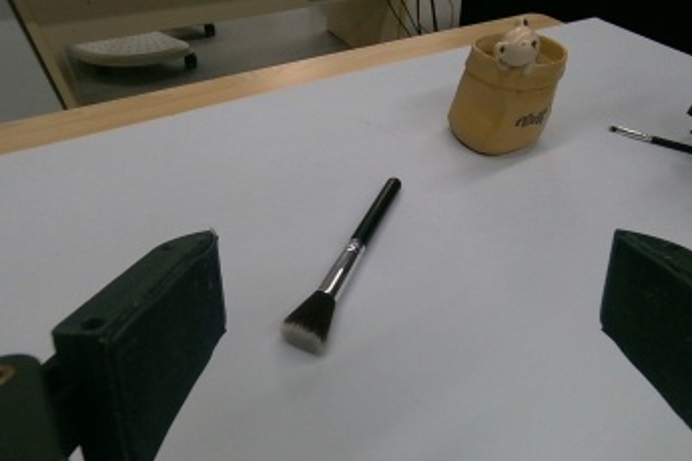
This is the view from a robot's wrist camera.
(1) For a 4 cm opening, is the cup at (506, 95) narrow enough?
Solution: no
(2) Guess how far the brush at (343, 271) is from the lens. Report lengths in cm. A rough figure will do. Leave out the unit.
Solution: 26
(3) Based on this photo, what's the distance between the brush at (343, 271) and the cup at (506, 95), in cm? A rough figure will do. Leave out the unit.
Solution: 19
